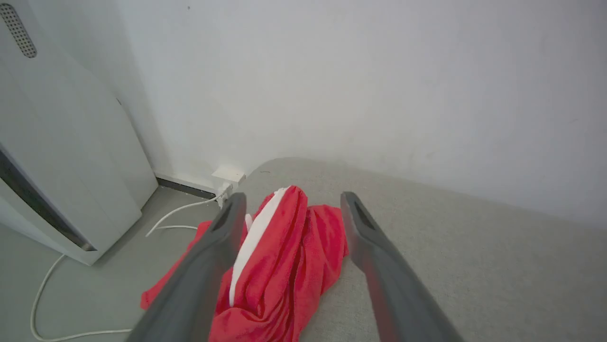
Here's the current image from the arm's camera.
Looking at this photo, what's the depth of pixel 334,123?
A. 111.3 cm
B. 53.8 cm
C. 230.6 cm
B
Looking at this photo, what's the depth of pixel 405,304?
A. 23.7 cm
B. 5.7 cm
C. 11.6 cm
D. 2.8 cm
B
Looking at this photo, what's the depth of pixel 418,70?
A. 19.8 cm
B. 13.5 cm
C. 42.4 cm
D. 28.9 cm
C
